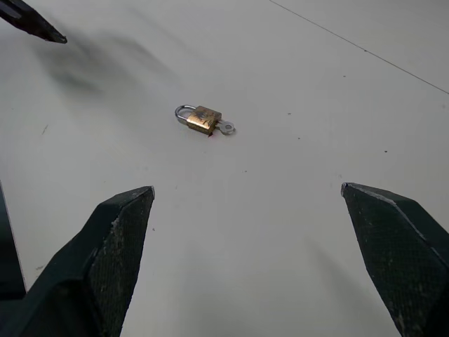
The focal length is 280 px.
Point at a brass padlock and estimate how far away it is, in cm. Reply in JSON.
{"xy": [203, 119], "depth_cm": 22.4}
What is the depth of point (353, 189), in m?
0.095
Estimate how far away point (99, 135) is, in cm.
22.5
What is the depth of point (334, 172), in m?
0.196
